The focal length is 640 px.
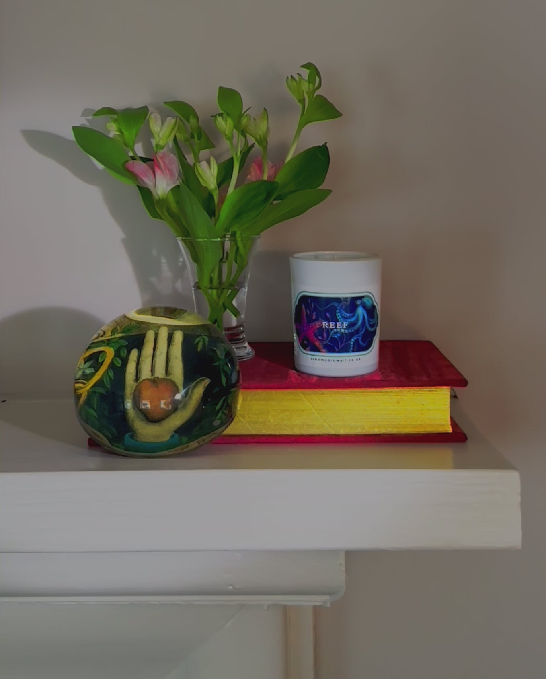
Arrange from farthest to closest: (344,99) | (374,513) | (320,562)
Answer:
1. (344,99)
2. (320,562)
3. (374,513)

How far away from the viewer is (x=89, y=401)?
1.35 ft

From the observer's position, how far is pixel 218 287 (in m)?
0.51

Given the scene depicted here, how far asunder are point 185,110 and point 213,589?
1.25 ft

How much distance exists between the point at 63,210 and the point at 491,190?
0.38m

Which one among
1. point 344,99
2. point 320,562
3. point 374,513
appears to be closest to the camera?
point 374,513

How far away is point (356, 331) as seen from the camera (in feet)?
1.49

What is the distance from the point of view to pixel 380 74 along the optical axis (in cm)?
55

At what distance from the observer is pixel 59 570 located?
1.59 ft

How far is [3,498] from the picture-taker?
0.41 metres

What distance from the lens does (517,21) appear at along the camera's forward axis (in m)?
0.54

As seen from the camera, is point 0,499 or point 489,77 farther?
point 489,77

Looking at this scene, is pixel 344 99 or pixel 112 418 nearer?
pixel 112 418

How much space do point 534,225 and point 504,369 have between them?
0.43 ft

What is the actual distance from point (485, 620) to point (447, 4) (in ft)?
1.84

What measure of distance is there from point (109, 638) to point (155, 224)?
13.8 inches

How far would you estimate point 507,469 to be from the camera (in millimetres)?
393

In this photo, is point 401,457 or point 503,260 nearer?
point 401,457

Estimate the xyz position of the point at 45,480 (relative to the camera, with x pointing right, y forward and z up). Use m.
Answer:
(-0.14, 0.41, -0.09)

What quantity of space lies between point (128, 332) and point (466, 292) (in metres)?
0.31

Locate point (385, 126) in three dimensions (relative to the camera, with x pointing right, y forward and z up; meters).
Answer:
(0.10, 0.56, 0.19)

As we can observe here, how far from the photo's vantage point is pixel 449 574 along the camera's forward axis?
61 cm

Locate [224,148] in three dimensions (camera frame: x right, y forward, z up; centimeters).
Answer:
(-4, 57, 17)
